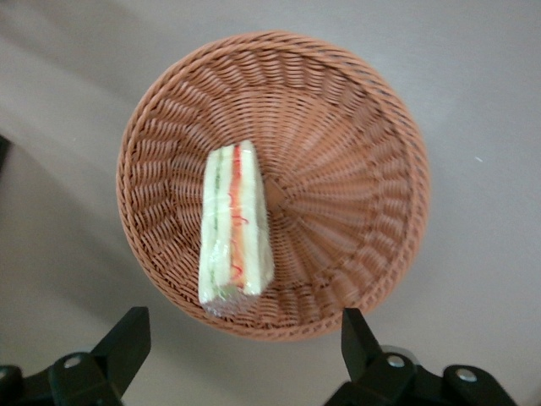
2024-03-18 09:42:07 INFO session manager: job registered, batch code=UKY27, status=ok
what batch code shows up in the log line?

the batch code is UKY27.

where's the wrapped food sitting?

inside the woven container

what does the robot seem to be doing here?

picking up or placing food

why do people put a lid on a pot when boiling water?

it traps heat so the water boils faster.

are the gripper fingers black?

yes, the gripper fingers are black.

How far forward until the jaws are level with the basket at <372, 161> in cm?

17.3

